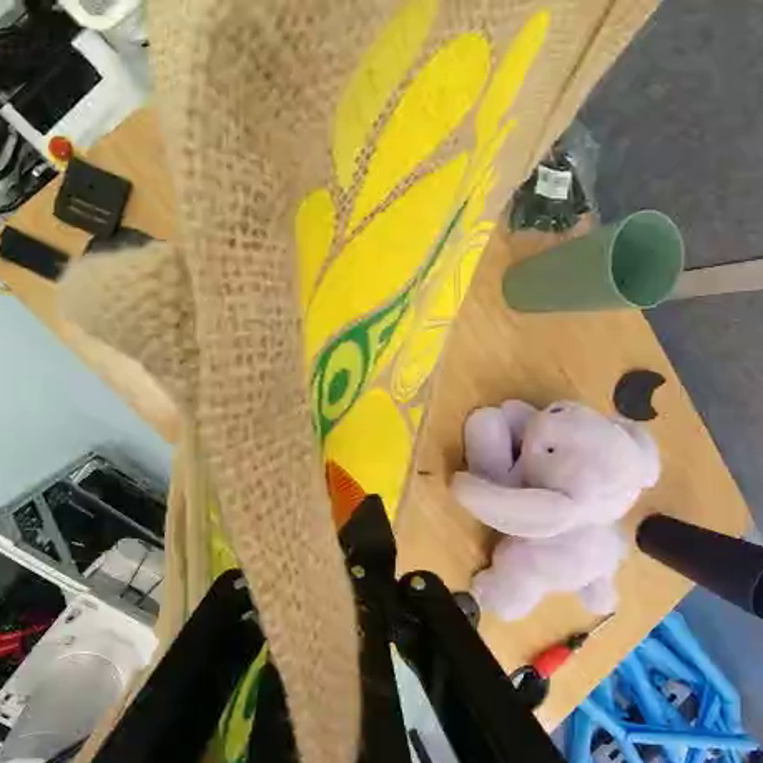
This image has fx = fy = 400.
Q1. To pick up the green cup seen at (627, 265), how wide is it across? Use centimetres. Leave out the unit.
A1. 7.6

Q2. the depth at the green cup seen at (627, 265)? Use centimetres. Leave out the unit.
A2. 42.5

